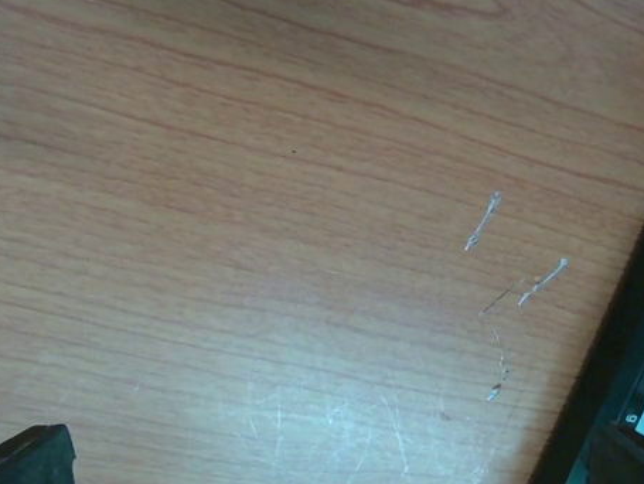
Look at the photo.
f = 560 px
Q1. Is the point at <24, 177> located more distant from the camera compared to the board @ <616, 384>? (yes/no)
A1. No.

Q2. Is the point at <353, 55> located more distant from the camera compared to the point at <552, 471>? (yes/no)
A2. No.

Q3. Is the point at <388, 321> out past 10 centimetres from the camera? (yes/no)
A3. Yes.

